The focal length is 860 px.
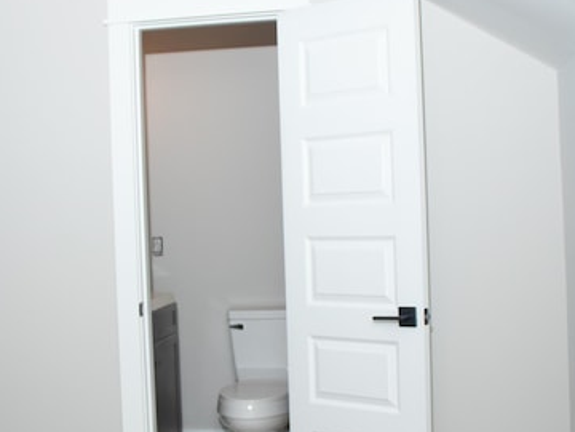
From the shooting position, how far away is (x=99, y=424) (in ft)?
11.5

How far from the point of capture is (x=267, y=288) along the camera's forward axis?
4.63 meters

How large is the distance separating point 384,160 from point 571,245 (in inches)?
29.3

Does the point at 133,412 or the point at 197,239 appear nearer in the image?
the point at 133,412

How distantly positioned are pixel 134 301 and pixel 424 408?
124 centimetres

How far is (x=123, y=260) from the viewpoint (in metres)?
3.46

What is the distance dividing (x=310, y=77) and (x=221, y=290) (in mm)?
1778

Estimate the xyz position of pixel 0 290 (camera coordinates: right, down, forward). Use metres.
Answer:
(-1.21, 0.31, 3.59)

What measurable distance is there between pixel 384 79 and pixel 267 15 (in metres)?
0.61

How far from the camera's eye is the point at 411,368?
298cm

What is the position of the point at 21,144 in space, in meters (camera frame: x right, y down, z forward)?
(-1.10, -0.29, 3.58)

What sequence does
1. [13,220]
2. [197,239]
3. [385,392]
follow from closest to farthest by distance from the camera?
[385,392]
[13,220]
[197,239]

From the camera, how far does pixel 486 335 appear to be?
326cm

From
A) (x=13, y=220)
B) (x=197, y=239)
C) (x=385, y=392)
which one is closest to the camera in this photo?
(x=385, y=392)

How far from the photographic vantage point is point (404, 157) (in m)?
3.00

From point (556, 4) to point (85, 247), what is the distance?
2045 mm

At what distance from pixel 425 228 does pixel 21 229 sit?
5.55 ft

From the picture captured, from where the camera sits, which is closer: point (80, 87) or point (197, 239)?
point (80, 87)

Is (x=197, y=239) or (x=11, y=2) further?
(x=197, y=239)

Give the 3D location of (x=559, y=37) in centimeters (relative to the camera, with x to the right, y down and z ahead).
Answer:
(88, -57, 280)

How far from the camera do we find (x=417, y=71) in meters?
3.00

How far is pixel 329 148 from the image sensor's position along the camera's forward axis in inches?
125

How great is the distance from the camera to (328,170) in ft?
10.4
